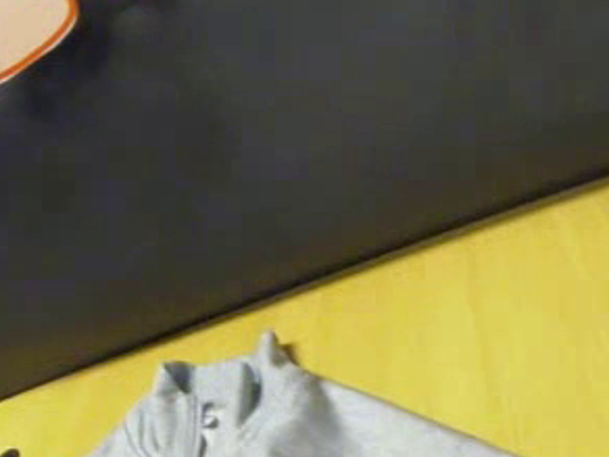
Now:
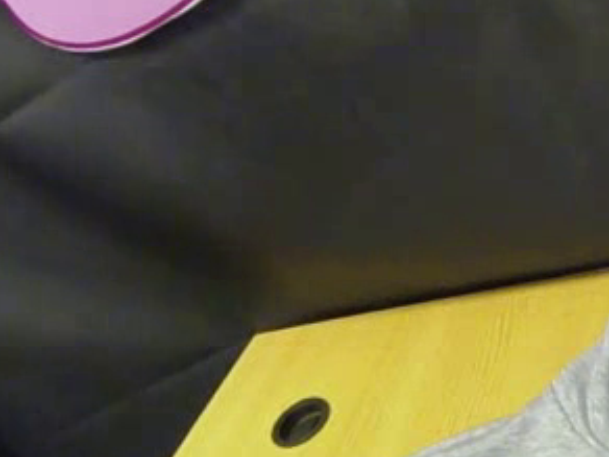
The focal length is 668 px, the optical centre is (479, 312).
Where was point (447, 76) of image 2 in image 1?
[36, 204]
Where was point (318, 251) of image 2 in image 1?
out of view
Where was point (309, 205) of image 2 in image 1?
out of view
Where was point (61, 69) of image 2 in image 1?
out of view
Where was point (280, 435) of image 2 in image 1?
out of view
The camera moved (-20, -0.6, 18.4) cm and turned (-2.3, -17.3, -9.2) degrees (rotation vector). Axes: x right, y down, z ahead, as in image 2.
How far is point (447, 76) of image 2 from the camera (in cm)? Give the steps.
In image 1: (36, 204)
Lens distortion: too large to triangulate
Depth by eye ≈ 43.7 cm
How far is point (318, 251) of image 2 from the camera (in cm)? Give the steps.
In image 1: out of view, so can't triangulate
Depth by eye ≈ 55.7 cm
